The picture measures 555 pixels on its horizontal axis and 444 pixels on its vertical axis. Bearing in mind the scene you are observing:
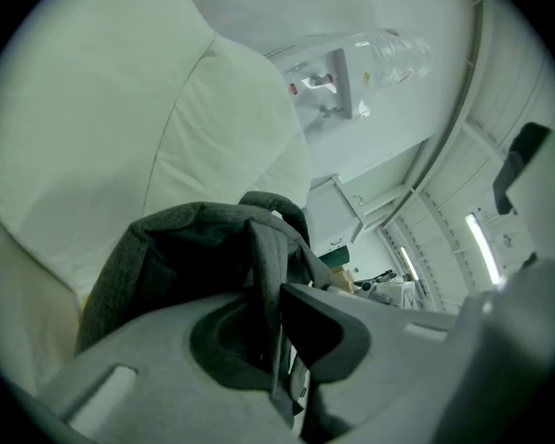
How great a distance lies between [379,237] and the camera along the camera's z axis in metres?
4.323

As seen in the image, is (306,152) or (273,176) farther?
(306,152)

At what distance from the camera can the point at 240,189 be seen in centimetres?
26.1

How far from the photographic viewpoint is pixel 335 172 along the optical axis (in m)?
1.169

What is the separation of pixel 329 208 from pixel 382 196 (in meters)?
2.348

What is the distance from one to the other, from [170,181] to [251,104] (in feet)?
0.528

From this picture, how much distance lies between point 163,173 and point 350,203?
118.2cm

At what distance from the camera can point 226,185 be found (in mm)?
232

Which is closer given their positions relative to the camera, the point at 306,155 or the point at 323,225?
the point at 306,155

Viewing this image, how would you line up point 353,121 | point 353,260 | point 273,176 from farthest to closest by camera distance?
point 353,260 > point 353,121 > point 273,176

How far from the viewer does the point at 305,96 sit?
324 mm

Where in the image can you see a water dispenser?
(329,77)

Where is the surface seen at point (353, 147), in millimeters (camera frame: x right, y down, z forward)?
(604, -592, 957)

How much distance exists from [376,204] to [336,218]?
7.336ft

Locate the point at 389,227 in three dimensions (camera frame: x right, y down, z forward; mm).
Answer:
(3772, 185, 4045)

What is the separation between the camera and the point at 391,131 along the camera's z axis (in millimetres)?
889

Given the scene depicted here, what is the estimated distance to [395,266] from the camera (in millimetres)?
3870

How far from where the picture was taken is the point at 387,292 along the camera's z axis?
17.7 centimetres
